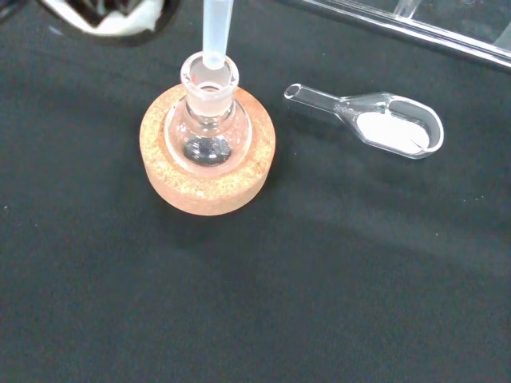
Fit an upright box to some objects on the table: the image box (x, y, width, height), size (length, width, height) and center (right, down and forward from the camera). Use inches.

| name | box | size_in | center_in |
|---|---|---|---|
| glass weighing funnel | [284, 84, 160, 75] | [4.2, 1.2, 0.9] | [2.8, -2.0, 12.8] |

